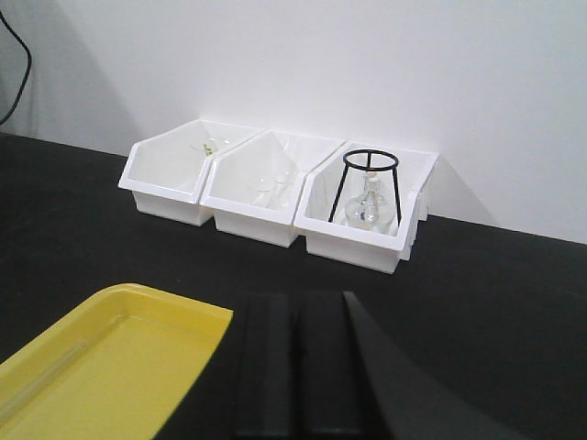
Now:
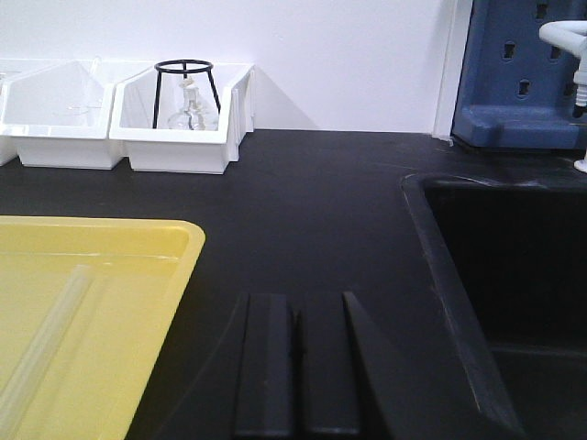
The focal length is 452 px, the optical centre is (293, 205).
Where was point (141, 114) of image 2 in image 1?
[323, 200]
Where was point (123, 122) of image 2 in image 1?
[307, 211]
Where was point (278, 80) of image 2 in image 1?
[462, 172]
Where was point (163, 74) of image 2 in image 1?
[350, 168]
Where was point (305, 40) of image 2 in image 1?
[501, 138]
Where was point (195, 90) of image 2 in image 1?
[377, 183]
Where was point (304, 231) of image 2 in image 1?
[478, 378]
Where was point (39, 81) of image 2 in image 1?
[241, 155]
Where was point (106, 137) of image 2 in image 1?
[291, 224]
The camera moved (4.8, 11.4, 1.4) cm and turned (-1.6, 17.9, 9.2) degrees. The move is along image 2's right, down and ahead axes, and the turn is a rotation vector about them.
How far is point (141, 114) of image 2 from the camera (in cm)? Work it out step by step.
Match in image 1: (323, 200)
Lens distortion: small
Without the rotation = (323, 200) rotated by (1.6, -17.9, -9.2) degrees = (178, 194)
Shift in y = 194 − 114 = 80 px
Pixels from centre = 194 − 205 = -11 px
Depth = (focal length × move down − pixels from centre × move ahead) / shift = (452 × 11.4 − (-11) × 1.4) / 80 = (5152.8 − (-15.4)) / 80 = 5168.2 / 80 = 64.6 cm
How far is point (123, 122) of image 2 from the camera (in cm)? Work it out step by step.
Match in image 1: (307, 211)
Lens distortion: small
Without the rotation = (307, 211) rotated by (1.6, -17.9, -9.2) degrees = (163, 208)
Shift in y = 208 − 122 = 86 px
Pixels from centre = 208 − 205 = 3 px
Depth = (focal length × move down − pixels from centre × move ahead) / shift = (452 × 11.4 − 3 × 1.4) / 86 = (5152.8 − 4.2) / 86 = 5148.6 / 86 = 59.9 cm
